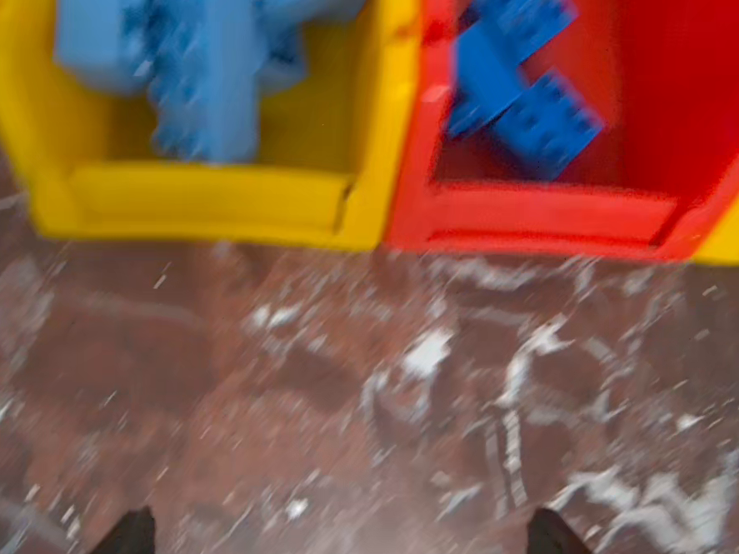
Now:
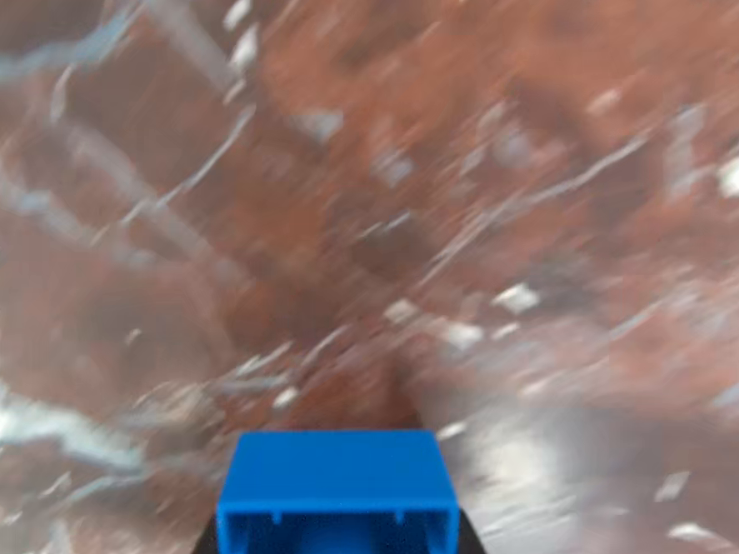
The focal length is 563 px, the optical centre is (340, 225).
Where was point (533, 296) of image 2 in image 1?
out of view
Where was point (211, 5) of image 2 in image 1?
[56, 515]
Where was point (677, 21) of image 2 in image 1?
[248, 458]
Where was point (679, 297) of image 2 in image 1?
out of view
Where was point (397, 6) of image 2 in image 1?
[133, 490]
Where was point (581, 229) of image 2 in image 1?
out of view
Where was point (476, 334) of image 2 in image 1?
out of view
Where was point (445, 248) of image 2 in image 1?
out of view
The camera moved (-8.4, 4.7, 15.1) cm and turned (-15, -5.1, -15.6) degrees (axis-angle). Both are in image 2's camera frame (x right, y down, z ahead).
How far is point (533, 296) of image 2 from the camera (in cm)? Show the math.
Same point in image 1: out of view, so can't triangulate
Depth ≈ 9.8 cm
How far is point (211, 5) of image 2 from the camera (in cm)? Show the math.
Same point in image 1: (56, 515)
Lens distortion: small, but non-square pixels can throw off triangulation
Depth ≈ 9.0 cm
